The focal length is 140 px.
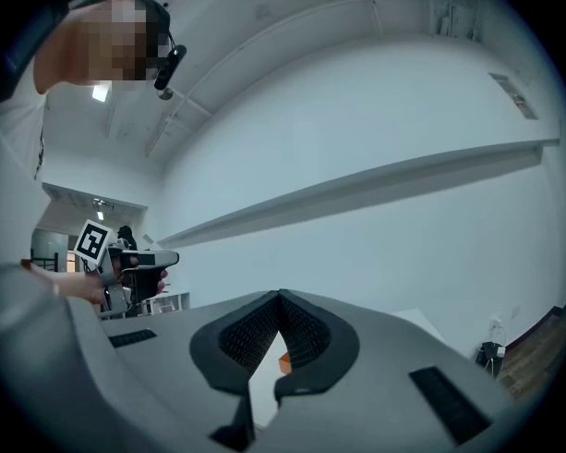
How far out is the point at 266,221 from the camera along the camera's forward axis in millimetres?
1075

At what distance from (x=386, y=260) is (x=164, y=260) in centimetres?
92.5

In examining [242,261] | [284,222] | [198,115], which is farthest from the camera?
[198,115]

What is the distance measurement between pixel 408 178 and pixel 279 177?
0.807 meters

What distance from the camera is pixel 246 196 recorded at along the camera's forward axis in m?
0.995

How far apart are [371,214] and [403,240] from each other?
23.9 centimetres

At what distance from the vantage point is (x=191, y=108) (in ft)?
4.445

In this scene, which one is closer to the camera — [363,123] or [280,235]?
[363,123]

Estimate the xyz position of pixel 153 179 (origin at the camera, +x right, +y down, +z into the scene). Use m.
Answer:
(-2.561, -0.904, 2.079)

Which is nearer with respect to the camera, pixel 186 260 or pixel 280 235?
pixel 280 235

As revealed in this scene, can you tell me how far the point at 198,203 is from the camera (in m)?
1.330

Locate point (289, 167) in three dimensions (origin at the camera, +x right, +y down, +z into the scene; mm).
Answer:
(42, -374, 846)

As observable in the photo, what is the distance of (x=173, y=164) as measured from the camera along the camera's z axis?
80.36 inches

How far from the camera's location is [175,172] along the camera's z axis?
1866 mm

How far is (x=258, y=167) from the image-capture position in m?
0.969

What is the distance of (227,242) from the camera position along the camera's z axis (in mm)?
1261

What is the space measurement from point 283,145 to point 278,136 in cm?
11.0

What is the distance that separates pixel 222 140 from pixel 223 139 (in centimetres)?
2.4

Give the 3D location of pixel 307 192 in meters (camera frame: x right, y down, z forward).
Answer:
(0.157, -0.211, 0.852)

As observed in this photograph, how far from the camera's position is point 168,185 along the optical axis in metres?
1.970

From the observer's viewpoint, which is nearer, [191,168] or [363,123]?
[363,123]

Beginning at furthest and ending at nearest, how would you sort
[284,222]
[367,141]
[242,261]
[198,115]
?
1. [198,115]
2. [242,261]
3. [284,222]
4. [367,141]

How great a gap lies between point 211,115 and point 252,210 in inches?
67.64
